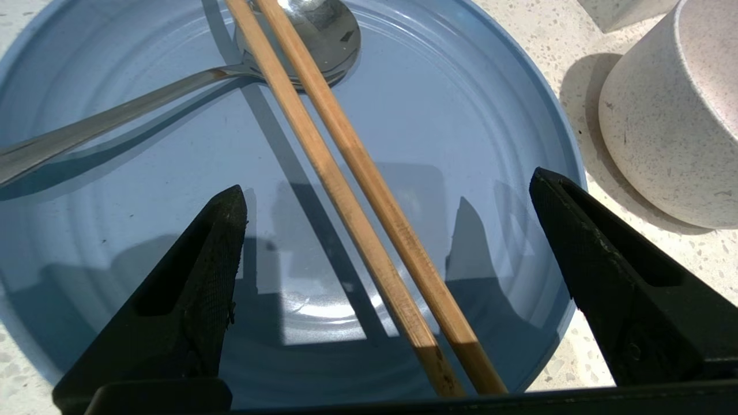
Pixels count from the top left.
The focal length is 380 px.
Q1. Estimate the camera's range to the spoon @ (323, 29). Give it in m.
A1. 0.158 metres

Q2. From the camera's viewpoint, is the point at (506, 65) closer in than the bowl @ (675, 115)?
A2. nope

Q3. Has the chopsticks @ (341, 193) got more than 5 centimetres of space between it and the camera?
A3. yep

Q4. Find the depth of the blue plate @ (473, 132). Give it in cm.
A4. 16.9 centimetres

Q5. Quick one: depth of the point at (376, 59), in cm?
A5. 17.4 centimetres

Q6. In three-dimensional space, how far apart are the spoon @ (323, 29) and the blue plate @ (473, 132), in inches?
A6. 3.1 inches

